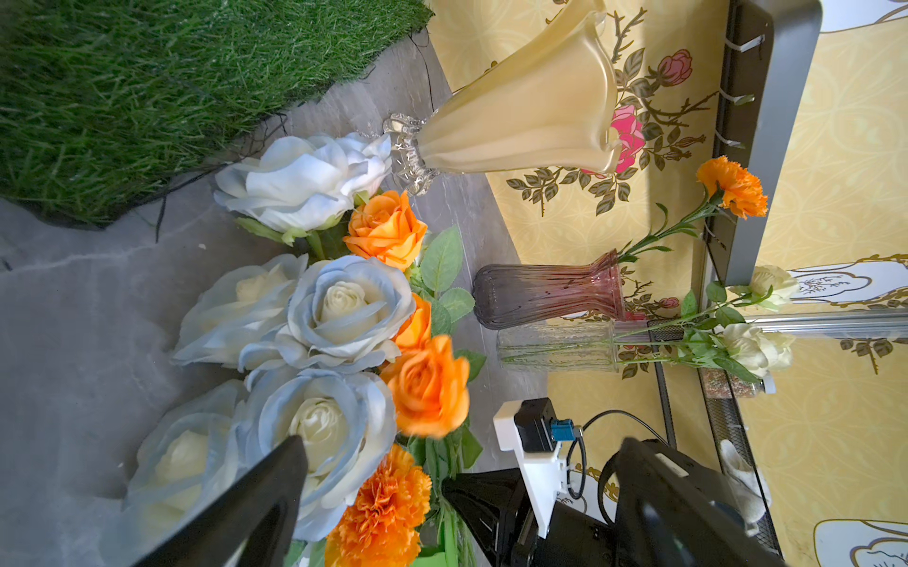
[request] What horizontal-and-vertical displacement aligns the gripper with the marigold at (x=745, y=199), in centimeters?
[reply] The move is 30.6 centimetres to the right and 0.4 centimetres up.
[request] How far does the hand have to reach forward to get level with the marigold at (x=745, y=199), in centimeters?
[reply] About 26.9 centimetres.
